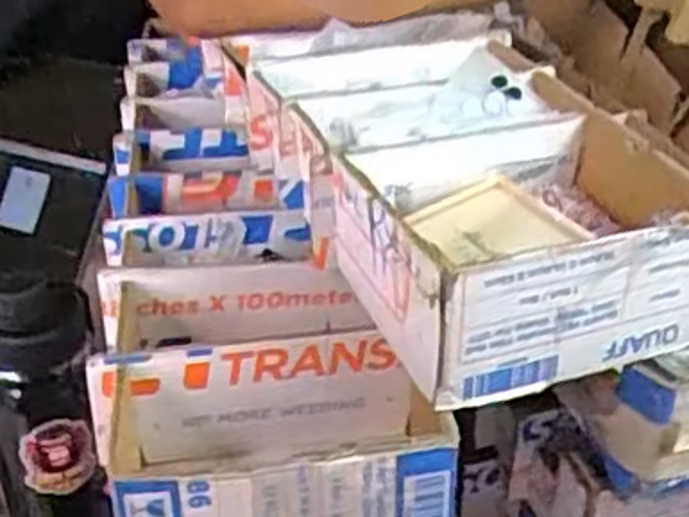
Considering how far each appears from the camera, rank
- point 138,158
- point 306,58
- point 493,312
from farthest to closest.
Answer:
point 138,158, point 306,58, point 493,312

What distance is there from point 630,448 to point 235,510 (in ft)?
0.69

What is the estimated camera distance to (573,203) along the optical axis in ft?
1.90

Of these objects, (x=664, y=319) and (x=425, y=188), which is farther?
(x=425, y=188)

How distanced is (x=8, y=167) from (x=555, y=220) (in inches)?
24.18

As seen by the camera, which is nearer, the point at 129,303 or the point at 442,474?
the point at 442,474

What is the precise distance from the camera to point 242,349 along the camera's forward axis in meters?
0.52

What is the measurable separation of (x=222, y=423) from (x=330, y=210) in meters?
0.13

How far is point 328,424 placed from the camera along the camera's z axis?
0.56 meters

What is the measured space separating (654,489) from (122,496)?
0.895 feet

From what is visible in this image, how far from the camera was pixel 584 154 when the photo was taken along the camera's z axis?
0.58m

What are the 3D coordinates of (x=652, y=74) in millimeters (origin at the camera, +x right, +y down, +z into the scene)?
(265, -159, 853)

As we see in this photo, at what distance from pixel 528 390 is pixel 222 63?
36.4 centimetres

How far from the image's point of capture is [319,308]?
0.61 m

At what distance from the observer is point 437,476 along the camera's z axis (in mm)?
466

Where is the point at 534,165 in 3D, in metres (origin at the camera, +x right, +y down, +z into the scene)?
(0.110, -0.054, 0.580)

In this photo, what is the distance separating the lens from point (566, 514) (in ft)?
1.90

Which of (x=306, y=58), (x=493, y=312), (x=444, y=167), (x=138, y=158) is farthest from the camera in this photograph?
(x=138, y=158)

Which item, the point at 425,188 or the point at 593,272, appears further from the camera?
the point at 425,188

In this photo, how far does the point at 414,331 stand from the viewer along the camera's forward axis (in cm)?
46.6

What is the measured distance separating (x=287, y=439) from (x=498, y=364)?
14.6cm

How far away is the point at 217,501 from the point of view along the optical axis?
444mm

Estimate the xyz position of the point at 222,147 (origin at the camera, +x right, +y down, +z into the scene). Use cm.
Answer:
(-9.2, -8.5, 77.3)
